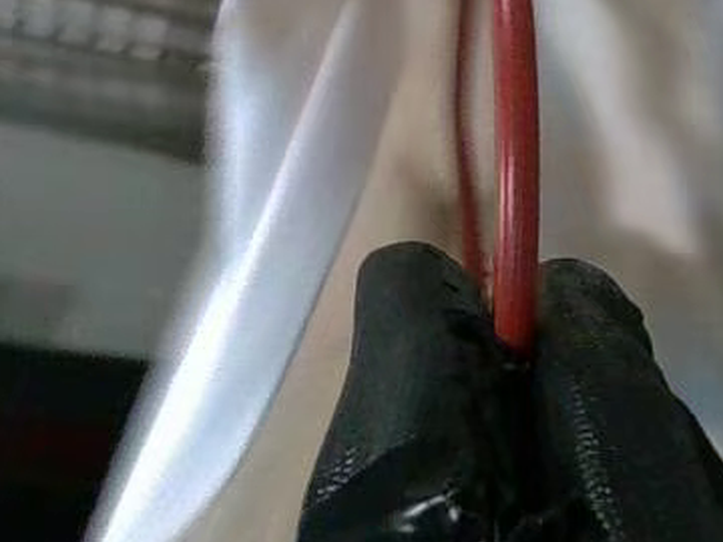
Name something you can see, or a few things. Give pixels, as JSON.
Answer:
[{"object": "hanger", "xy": [515, 63]}]

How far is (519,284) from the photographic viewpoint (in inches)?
3.04

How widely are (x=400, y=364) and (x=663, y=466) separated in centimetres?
2.2

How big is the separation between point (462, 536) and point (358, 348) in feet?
0.076

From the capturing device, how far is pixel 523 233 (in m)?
0.078

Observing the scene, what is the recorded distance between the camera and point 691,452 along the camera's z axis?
6.3 cm

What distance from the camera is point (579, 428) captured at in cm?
6.5

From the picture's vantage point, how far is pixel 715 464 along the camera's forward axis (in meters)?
0.063

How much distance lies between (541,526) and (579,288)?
2.9 centimetres

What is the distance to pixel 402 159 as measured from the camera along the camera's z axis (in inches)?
4.87

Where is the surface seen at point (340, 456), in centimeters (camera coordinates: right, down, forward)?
(-0.2, 1.4, 6.5)

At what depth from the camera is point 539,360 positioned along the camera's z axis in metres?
0.076

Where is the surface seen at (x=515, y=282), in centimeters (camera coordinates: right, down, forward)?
(1.5, 0.1, 7.7)

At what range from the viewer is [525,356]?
77 millimetres
